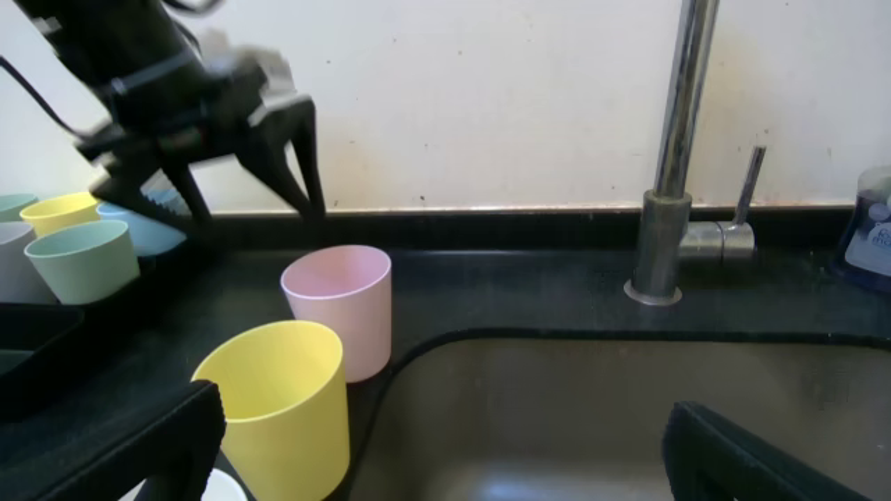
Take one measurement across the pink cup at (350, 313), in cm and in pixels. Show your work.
True size ≈ 6.4 cm
Edge pixels: (293, 313), (390, 313)
Apparent size = 390 − 293 = 97 px
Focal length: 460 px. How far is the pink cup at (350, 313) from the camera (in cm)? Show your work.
Depth = focal length × true size / apparent size = 460 × 6.4 / 97 = 30.4 cm
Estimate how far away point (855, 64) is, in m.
0.388
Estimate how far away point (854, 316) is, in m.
0.341
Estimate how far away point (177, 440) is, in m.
0.081
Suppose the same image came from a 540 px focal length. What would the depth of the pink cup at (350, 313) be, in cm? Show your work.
Depth = focal length × true size / apparent size = 540 × 6.4 / 97 = 35.6 cm
